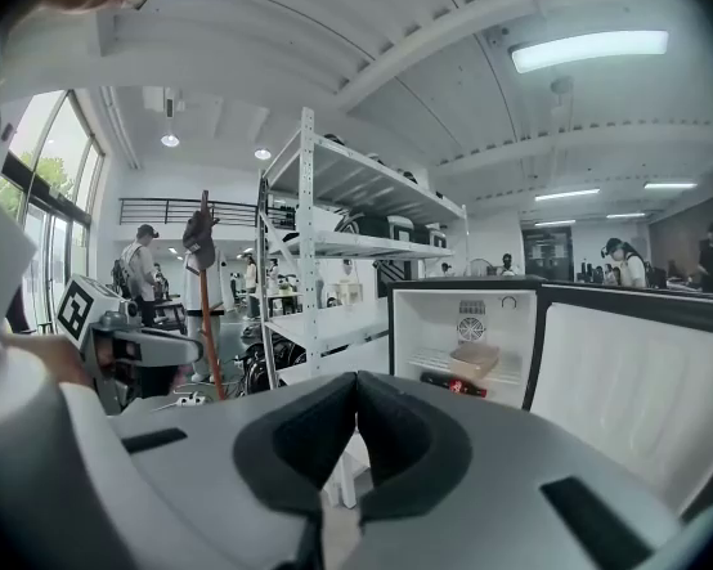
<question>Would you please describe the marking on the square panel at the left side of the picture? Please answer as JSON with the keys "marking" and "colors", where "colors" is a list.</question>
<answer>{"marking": "blocky square fiducial-style pattern", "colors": ["black", "white"]}</answer>
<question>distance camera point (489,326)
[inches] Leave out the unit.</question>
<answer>22.1</answer>
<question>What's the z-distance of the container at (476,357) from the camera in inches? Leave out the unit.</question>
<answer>18.9</answer>
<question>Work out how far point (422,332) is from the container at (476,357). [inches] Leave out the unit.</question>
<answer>9.7</answer>
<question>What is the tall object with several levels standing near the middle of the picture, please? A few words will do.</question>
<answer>A white metal shelving rack</answer>
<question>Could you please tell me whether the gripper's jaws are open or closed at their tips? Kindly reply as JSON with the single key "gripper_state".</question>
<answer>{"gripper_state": "closed"}</answer>
